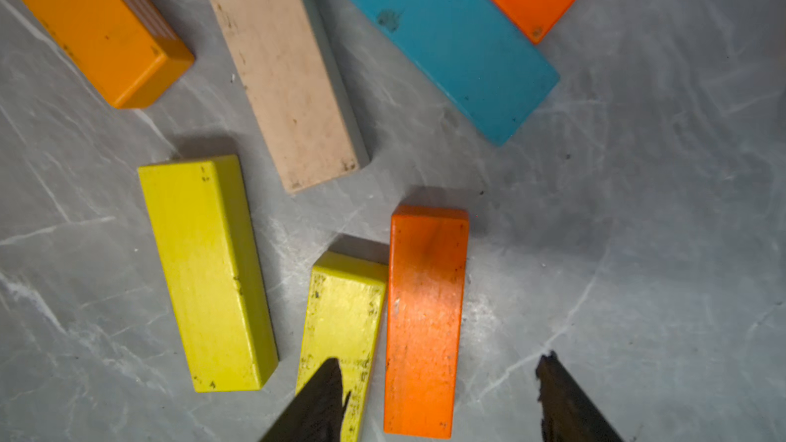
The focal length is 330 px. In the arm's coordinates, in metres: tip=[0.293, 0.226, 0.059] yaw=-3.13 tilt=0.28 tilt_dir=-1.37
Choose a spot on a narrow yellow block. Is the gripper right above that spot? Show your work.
Narrow yellow block: at (344, 304)
Going straight down, the gripper lands at: (449, 311)
Offset right in the picture: about -0.040 m
Offset up in the picture: about 0.001 m
Picture right, in the arm's axes = (cos(yaw), sin(yaw)) = (cos(-3.13), sin(-3.13)) = (-1.000, -0.012)
Picture up, in the arm's axes = (-sin(yaw), cos(yaw)) = (0.012, -1.000)
Move = offset right * picture right + offset up * picture up = -0.040 * (-1.000, -0.012) + 0.001 * (0.012, -1.000) = (0.040, -0.001) m
New position = tip + move = (0.293, 0.226) + (0.040, -0.001) = (0.333, 0.225) m
Distance to move = sqrt(0.040^2 + (-0.001)^2) = 0.040 m
Lined up (within 0.02 m)? 0.040 >= 0.02, so no
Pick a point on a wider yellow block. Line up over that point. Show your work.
Wider yellow block: at (208, 271)
Going straight down, the gripper lands at: (449, 311)
Offset right in the picture: about -0.093 m
Offset up in the picture: about 0.013 m
Picture right, in the arm's axes = (cos(yaw), sin(yaw)) = (cos(-3.13), sin(-3.13)) = (-1.000, -0.012)
Picture up, in the arm's axes = (-sin(yaw), cos(yaw)) = (0.012, -1.000)
Move = offset right * picture right + offset up * picture up = -0.093 * (-1.000, -0.012) + 0.013 * (0.012, -1.000) = (0.093, -0.012) m
New position = tip + move = (0.293, 0.226) + (0.093, -0.012) = (0.386, 0.214) m
Distance to move = sqrt(0.093^2 + (-0.012)^2) = 0.094 m
Lined up before the move (within 0.02 m)? 0.094 >= 0.02, so no
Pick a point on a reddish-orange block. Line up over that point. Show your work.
Reddish-orange block: at (423, 319)
Going straight down, the gripper lands at: (449, 311)
Offset right in the picture: about -0.009 m
Offset up in the picture: about -0.003 m
Picture right, in the arm's axes = (cos(yaw), sin(yaw)) = (cos(-3.13), sin(-3.13)) = (-1.000, -0.012)
Picture up, in the arm's axes = (-sin(yaw), cos(yaw)) = (0.012, -1.000)
Move = offset right * picture right + offset up * picture up = -0.009 * (-1.000, -0.012) + (-0.003) * (0.012, -1.000) = (0.009, 0.003) m
New position = tip + move = (0.293, 0.226) + (0.009, 0.003) = (0.302, 0.229) m
Distance to move = sqrt(0.009^2 + 0.003^2) = 0.009 m
Lined up before the move (within 0.02 m)? 0.009 < 0.02, so yes
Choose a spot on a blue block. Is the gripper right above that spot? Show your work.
Blue block: at (423, 14)
Going straight down, the gripper lands at: (449, 311)
Offset right in the picture: about -0.009 m
Offset up in the picture: about 0.098 m
Picture right, in the arm's axes = (cos(yaw), sin(yaw)) = (cos(-3.13), sin(-3.13)) = (-1.000, -0.012)
Picture up, in the arm's axes = (-sin(yaw), cos(yaw)) = (0.012, -1.000)
Move = offset right * picture right + offset up * picture up = -0.009 * (-1.000, -0.012) + 0.098 * (0.012, -1.000) = (0.010, -0.098) m
New position = tip + move = (0.293, 0.226) + (0.010, -0.098) = (0.303, 0.128) m
Distance to move = sqrt(0.010^2 + (-0.098)^2) = 0.099 m
Lined up (within 0.02 m)? 0.099 >= 0.02, so no
